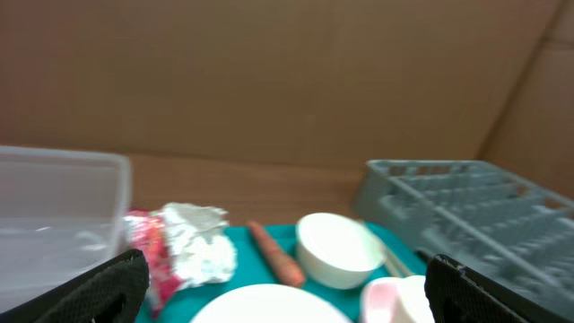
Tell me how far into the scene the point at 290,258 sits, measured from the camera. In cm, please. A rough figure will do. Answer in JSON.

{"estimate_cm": 37}

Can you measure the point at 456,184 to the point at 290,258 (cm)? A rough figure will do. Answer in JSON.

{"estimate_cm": 59}

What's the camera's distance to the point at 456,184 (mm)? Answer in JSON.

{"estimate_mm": 757}

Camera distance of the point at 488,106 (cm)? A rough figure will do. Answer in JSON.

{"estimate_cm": 88}

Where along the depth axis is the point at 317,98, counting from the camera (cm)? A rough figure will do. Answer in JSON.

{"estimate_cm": 66}

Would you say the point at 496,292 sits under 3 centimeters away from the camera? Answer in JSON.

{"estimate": false}

